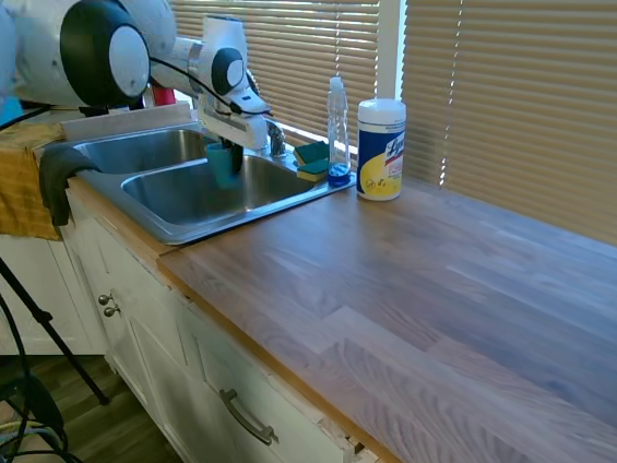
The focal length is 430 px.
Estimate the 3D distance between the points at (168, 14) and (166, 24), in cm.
1.3
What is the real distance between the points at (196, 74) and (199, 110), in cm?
22.8
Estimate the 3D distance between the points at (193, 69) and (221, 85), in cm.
5.3
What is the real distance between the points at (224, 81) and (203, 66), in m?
0.044
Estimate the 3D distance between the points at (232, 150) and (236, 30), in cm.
26.1
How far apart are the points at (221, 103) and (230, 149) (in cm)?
12.3
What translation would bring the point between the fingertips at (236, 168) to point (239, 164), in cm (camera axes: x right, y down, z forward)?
1.1, -0.8, -1.2
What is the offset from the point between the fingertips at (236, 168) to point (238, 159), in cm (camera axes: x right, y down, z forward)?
1.2, -1.5, -2.5
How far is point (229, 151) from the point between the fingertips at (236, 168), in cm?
5.0
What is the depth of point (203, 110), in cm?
98.3
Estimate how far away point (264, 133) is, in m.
0.926
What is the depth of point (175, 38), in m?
0.763
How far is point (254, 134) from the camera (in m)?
0.907
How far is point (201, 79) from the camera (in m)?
0.781
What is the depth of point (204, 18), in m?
0.794
